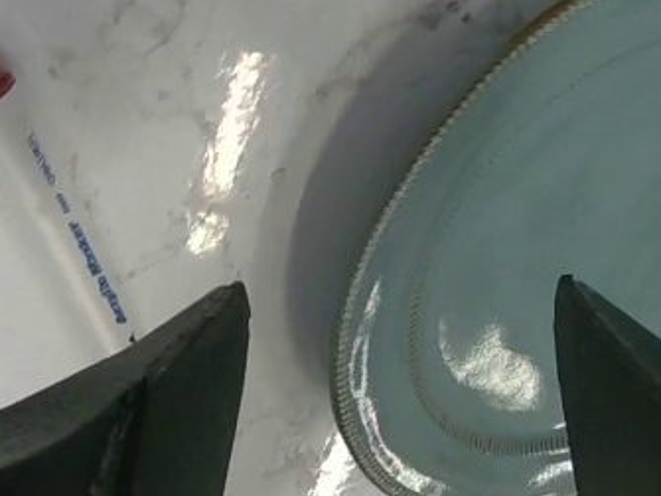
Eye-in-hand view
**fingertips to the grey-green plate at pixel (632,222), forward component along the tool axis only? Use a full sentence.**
Along where the gripper points, the separation between its tips and the grey-green plate at pixel (632,222) is 8.6 cm.

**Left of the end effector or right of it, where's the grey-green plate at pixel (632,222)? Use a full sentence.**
With the gripper as reference, the grey-green plate at pixel (632,222) sits to the right.

